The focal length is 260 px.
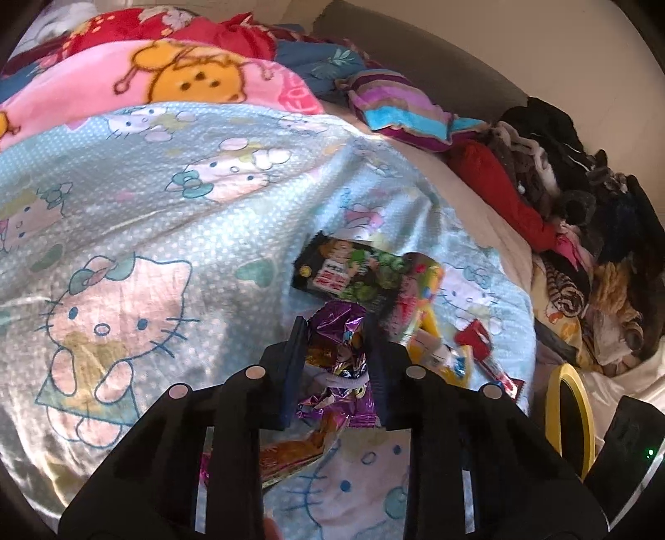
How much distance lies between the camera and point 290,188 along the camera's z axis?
0.740 ft

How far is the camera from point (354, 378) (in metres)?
0.11

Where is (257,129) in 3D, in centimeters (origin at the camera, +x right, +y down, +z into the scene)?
(-9.7, -17.5, 29.0)

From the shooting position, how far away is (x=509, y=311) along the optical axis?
11.31 inches

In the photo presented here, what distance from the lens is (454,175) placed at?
68.8cm

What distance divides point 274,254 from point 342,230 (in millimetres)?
75

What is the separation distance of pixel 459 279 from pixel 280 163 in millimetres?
247

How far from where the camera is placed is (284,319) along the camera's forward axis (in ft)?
0.51

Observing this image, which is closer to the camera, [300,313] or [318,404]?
[318,404]

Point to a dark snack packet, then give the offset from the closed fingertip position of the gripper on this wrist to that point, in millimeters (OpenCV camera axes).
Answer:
(344, 270), offset (9, -31, 39)

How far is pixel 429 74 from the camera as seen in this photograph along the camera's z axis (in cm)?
112.6

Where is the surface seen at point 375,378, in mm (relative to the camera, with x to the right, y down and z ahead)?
(15, 39, 81)

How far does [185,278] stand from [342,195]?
179 millimetres

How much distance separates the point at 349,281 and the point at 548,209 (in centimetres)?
102.4

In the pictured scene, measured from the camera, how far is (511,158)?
68.5 cm

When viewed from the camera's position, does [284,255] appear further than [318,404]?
Yes

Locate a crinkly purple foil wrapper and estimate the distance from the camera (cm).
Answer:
[339, 353], 10.8 cm

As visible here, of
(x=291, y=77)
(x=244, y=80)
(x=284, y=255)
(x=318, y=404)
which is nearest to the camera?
(x=318, y=404)

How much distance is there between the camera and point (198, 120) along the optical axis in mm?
252
